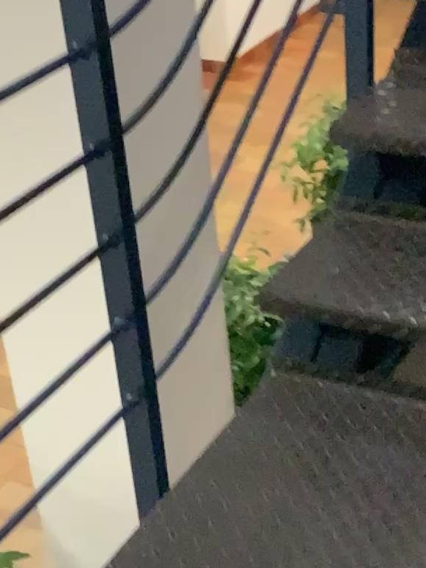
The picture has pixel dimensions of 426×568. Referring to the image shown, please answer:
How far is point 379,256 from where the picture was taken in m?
2.01

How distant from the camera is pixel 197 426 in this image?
12.3ft

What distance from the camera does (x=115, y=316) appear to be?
5.41 feet

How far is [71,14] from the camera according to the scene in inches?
62.4

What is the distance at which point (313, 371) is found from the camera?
6.39 feet

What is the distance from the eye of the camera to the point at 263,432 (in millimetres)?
1890

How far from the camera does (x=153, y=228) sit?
328 centimetres
